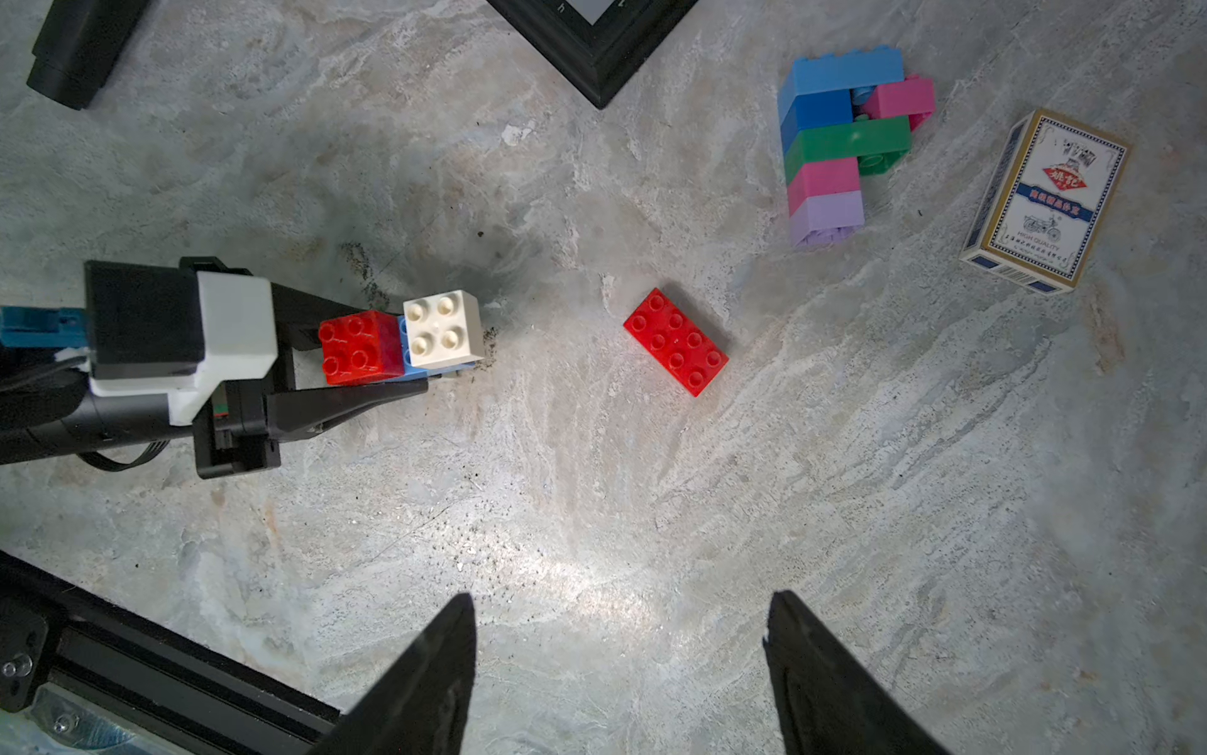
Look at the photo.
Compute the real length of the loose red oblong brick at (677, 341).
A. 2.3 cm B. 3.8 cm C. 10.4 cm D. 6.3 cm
D. 6.3 cm
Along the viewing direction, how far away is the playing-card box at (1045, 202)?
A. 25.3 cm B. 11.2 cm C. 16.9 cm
A. 25.3 cm
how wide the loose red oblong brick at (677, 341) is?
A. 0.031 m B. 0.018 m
A. 0.031 m
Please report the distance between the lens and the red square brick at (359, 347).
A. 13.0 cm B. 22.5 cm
B. 22.5 cm
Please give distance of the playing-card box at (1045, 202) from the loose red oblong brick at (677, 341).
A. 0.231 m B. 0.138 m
A. 0.231 m
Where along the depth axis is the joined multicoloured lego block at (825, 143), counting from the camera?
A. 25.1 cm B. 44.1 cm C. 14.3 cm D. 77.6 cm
A. 25.1 cm
